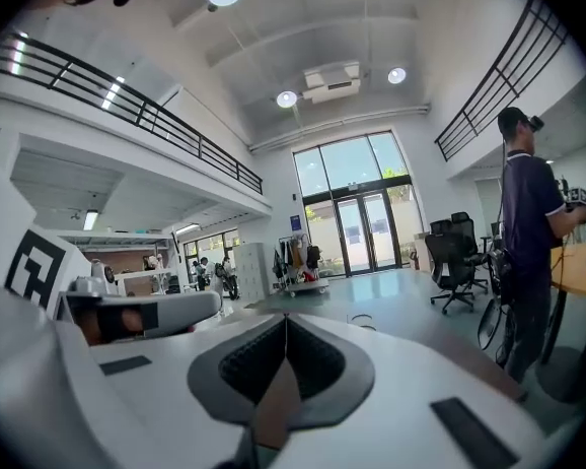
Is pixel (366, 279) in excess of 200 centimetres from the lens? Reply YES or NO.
YES
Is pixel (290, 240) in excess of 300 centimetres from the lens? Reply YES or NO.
YES
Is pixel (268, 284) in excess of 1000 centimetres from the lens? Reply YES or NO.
NO
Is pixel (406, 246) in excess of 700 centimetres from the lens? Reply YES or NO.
NO
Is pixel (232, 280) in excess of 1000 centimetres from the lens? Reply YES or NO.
NO
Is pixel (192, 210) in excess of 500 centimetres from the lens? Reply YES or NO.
NO
